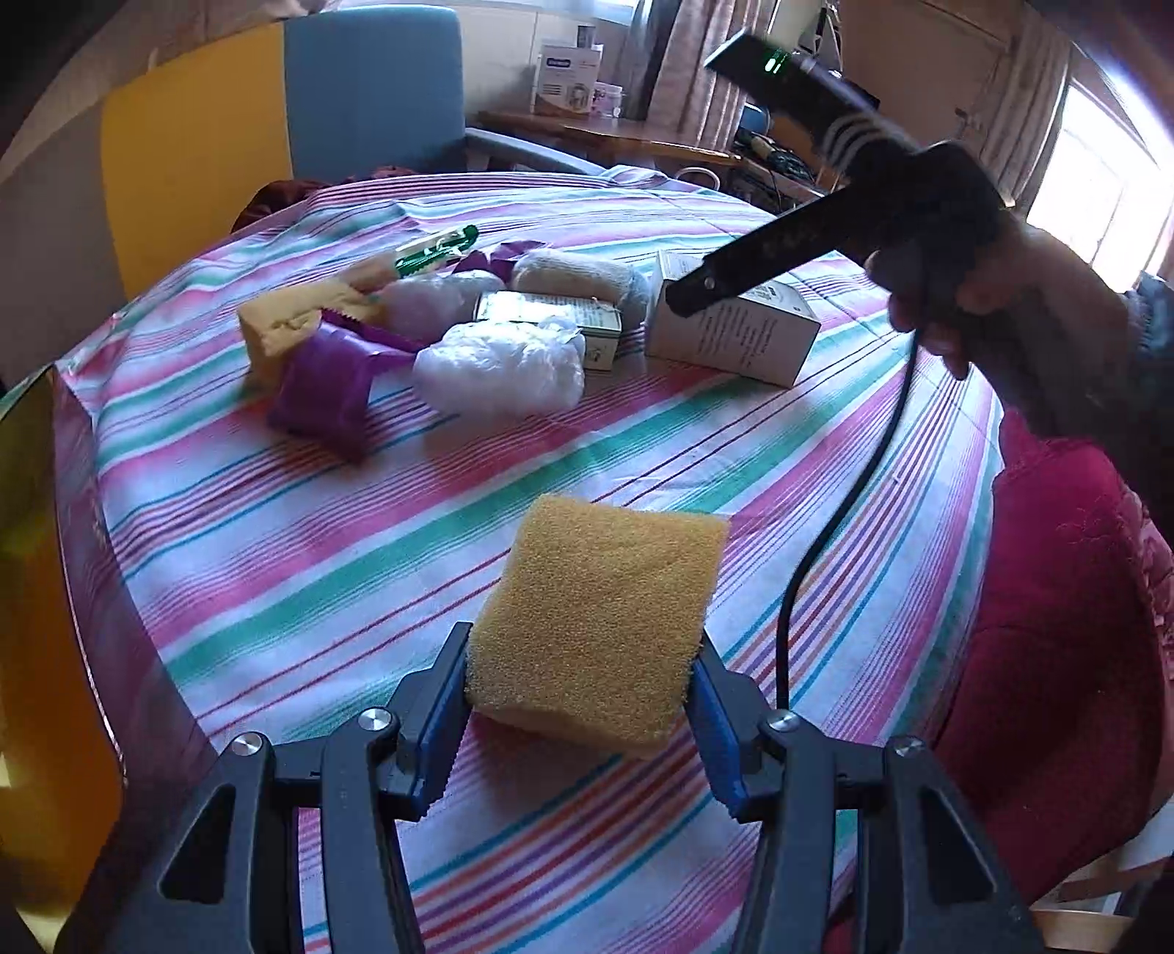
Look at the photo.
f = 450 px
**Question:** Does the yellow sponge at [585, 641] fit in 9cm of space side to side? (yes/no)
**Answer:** yes

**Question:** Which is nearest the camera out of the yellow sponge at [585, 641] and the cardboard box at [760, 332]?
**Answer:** The yellow sponge is closer to the camera.

